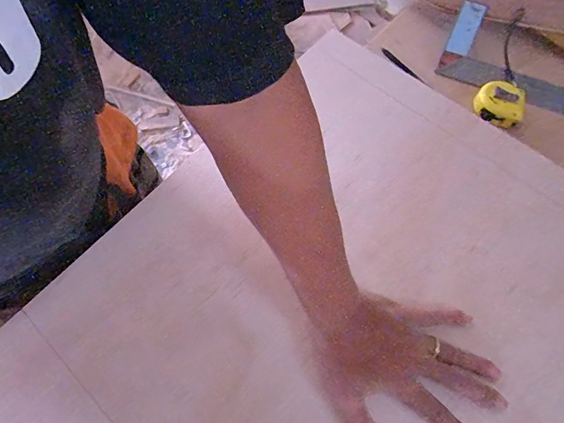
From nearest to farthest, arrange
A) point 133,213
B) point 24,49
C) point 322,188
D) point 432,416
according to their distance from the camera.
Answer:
1. point 24,49
2. point 322,188
3. point 432,416
4. point 133,213

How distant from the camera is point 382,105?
527 millimetres

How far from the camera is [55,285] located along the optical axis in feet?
1.351

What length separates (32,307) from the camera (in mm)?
401

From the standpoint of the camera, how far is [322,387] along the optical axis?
0.393m

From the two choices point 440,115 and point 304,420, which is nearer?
point 304,420

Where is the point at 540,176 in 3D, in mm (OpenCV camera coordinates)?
(326, -44, 478)

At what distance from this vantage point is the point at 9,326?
1.294ft

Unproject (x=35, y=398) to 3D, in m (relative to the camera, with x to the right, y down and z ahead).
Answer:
(-0.258, 0.195, 0.376)

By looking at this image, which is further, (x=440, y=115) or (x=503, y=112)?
(x=503, y=112)

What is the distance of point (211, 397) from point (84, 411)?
129 mm

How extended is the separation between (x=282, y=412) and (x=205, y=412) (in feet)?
0.270

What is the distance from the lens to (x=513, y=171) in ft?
1.574

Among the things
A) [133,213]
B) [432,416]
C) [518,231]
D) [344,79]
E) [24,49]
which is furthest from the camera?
[344,79]

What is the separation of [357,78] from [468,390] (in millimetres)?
414

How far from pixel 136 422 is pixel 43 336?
13.9 centimetres

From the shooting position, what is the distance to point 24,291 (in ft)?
1.313

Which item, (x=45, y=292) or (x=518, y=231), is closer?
(x=45, y=292)

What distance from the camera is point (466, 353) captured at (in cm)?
39.6

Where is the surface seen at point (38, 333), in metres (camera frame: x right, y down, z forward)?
(-0.266, 0.134, 0.394)

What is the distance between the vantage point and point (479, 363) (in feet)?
1.295

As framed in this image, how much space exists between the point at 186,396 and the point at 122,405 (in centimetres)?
6.6

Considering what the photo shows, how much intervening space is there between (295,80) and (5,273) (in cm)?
35.5
